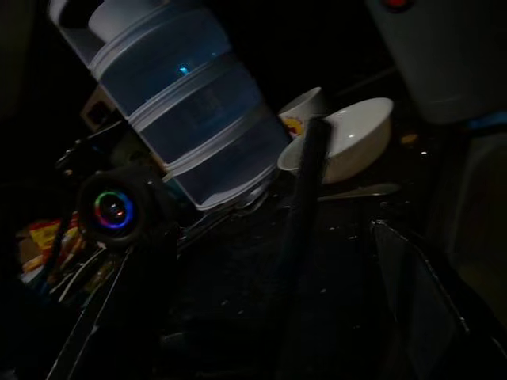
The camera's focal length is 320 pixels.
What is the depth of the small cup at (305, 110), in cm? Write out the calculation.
Real size ~ 7.9 cm
Opposite edges: (285, 124), (324, 98)
Apparent size = sqrt((324 - 285)**2 + (124 - 98)**2) = 47 px
Depth = focal length * real size / apparent size = 320 * 7.9 / 47 = 53.8 cm
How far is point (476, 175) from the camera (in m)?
0.327
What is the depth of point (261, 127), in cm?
58.6
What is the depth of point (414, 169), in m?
0.333
